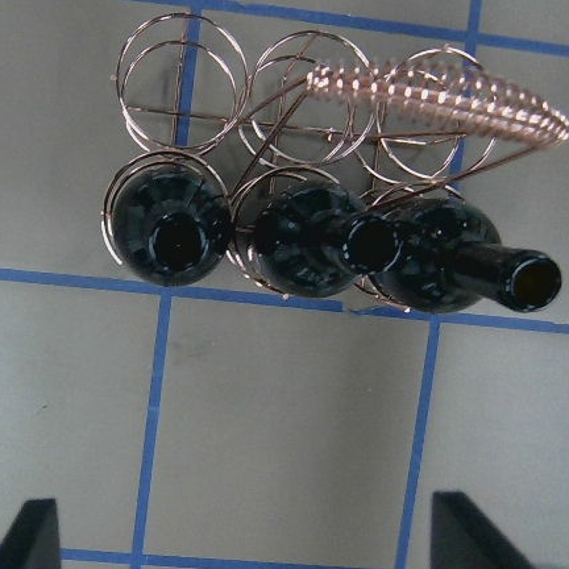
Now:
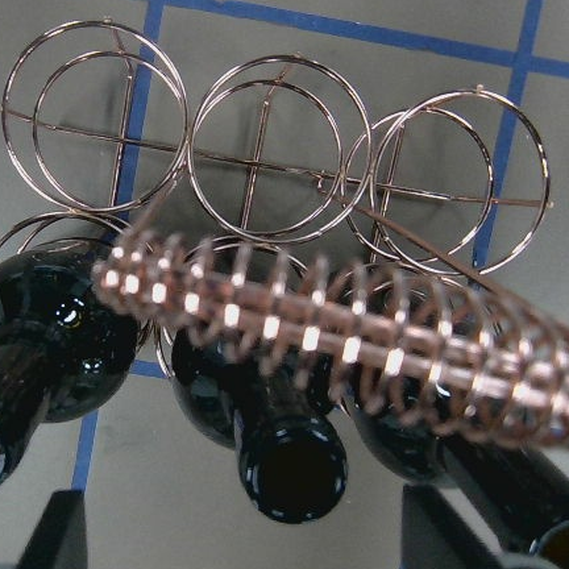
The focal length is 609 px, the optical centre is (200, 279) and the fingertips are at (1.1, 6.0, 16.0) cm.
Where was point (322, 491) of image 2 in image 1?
[385, 245]
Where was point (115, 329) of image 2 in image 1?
[220, 219]
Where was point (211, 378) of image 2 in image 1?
[291, 244]
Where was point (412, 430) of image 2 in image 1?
[425, 268]
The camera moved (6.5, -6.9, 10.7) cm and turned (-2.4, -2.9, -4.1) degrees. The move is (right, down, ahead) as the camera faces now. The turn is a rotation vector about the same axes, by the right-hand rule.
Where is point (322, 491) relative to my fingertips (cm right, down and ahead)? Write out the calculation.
Same point in image 1: (385, 245)
Lens distortion: small
Without the rotation = (385, 245) rotated by (2.4, 2.9, 4.1) degrees = (423, 233)
Parallax in y = 233 − 491 = -258 px
Pixels from centre = 233 − 279 = -46 px
Depth = (focal length × move down − pixels from centre × move ahead) / parallax = (609 × (-6.9) − (-46) × 10.7) / (-258) = (-4202.1 − (-492.2)) / (-258) = -3709.9 / (-258) = 14.4 cm
Right of the camera = (x − centre x) × depth / focal length = (322 − 200) × 14.4 / 609 = 2.9 cm
Down from the camera = (y − centre y) × depth / focal length = (491 − 279) × 14.4 / 609 = 5.0 cm
From the fingertips = (right, down, depth) − fingertips = (2.9, 5.0, 14.4) − (1.1, 6.0, 16.0) = (1.8, -1.0, -1.6) cm
Is that point where the fingertips would close? maybe
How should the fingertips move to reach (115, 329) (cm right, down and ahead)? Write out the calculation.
Same point in image 1: (220, 219)
Lens distortion: small
Without the rotation = (220, 219) rotated by (2.4, 2.9, 4.1) degrees = (256, 196)
Parallax in x = 256 − 115 = 141 px
Pixels from centre = 256 − 200 = 56 px
Depth = (focal length × move right − pixels from centre × move ahead) / parallax = (609 × 6.5 − 56 × 10.7) / 141 = (3958.5 − 599.2) / 141 = 3359.3 / 141 = 23.8 cm
Right of the camera = (x − centre x) × depth / focal length = (115 − 200) × 23.8 / 609 = -3.3 cm
Down from the camera = (y − centre y) × depth / focal length = (329 − 279) × 23.8 / 609 = 2.0 cm
From the fingertips = (right, down, depth) − fingertips = (-3.3, 2.0, 23.8) − (1.1, 6.0, 16.0) = (-4.4, -4.0, 7.8) cm
Is that point where the fingertips would close? no
